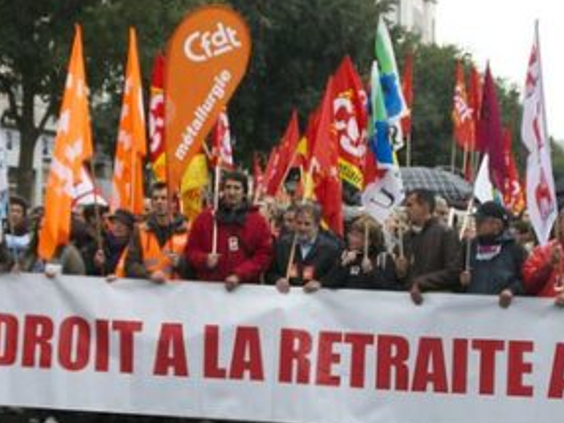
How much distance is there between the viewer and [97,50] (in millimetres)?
23025

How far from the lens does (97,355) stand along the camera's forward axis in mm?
11827

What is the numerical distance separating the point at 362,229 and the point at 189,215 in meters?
2.62

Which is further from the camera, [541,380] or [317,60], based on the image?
[317,60]

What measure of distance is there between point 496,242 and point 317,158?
2.40 m

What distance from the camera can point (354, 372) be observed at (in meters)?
11.5

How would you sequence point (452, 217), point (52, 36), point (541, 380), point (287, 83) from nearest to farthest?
point (541, 380), point (452, 217), point (52, 36), point (287, 83)

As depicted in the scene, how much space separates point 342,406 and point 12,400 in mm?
2342

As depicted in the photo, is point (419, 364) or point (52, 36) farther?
point (52, 36)

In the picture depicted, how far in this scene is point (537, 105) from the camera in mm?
12090

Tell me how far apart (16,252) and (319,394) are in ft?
10.4

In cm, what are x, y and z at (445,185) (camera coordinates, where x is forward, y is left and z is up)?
(2796, -270, 42)

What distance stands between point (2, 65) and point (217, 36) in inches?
501

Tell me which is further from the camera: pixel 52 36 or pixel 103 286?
pixel 52 36

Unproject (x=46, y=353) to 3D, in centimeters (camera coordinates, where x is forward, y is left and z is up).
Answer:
(1190, 166, -99)

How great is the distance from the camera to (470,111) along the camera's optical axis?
17.4 meters

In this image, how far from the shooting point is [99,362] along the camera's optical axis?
11813 millimetres

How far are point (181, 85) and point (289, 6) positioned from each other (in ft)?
83.4

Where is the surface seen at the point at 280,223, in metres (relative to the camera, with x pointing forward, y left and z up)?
(15.50, 0.02, -0.11)

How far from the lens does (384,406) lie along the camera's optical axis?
11414mm

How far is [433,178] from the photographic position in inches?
1117

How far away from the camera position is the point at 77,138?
1273cm

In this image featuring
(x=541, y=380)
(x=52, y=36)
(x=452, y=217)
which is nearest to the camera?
(x=541, y=380)
